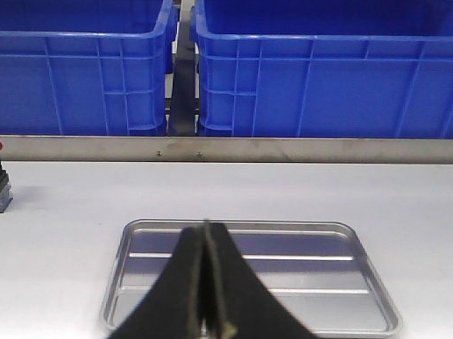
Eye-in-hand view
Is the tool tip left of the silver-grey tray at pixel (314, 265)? yes
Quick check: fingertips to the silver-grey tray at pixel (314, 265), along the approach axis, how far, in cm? 24.2
